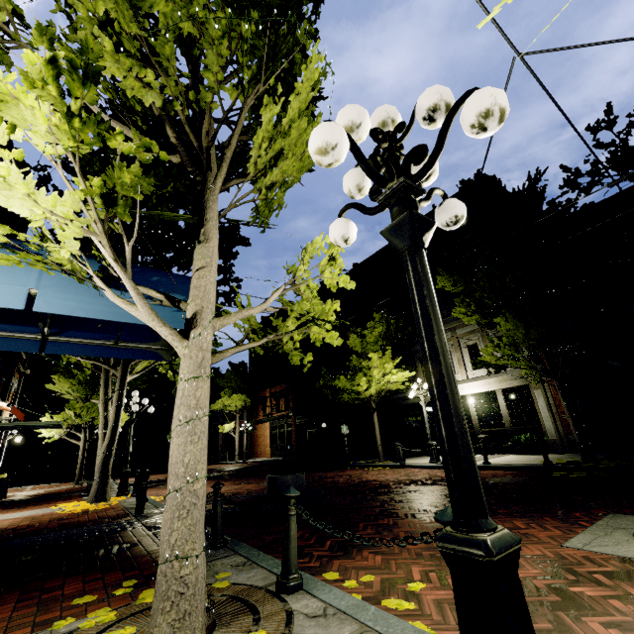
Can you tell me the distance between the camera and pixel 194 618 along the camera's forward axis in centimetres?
238

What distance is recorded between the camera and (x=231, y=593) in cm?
305

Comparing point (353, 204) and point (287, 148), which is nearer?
point (353, 204)

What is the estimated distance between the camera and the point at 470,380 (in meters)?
16.6

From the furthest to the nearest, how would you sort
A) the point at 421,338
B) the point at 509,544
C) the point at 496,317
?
the point at 496,317 > the point at 421,338 > the point at 509,544

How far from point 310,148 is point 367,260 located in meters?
23.3

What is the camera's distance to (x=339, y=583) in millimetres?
3428

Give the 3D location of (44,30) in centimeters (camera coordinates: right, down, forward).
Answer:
(-175, -184, 204)

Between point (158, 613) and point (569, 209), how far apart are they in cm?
1370

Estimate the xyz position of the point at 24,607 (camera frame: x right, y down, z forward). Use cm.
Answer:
(-298, 296, 323)

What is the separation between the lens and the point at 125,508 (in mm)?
8586

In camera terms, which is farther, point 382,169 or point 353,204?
point 353,204

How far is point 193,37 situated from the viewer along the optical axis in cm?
361

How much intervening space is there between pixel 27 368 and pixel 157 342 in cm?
3997

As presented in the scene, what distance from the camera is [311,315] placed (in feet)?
15.3

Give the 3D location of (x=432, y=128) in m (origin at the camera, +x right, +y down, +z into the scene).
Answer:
(0.77, -1.26, 2.12)

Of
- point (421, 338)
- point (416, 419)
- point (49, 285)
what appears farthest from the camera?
point (416, 419)

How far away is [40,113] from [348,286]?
3.91 meters

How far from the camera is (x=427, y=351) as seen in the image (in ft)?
5.83

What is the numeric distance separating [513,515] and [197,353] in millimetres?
5960

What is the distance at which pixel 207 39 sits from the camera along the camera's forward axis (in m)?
3.54

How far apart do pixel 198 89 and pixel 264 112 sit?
1438 mm
